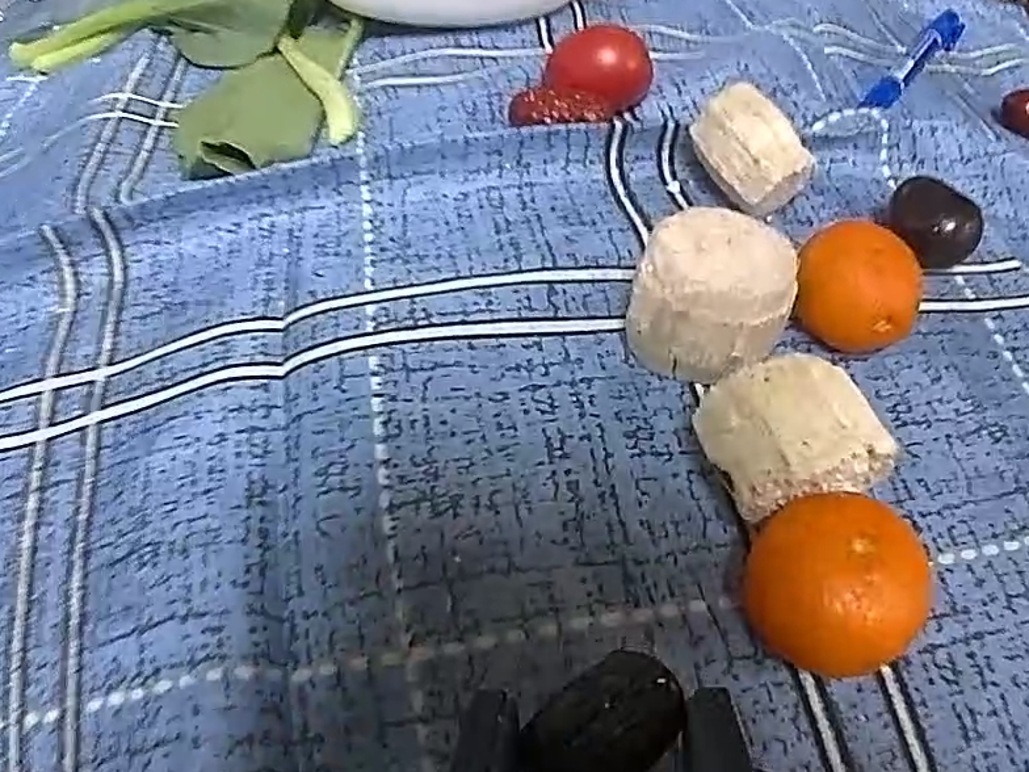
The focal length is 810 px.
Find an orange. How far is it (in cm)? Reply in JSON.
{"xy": [835, 574], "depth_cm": 12.7}
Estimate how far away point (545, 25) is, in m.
0.263
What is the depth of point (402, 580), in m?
0.144
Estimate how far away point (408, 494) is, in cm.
15.4
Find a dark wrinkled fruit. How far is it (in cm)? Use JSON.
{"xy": [616, 717], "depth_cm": 11.6}
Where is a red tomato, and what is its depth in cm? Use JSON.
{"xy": [601, 59], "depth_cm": 21.7}
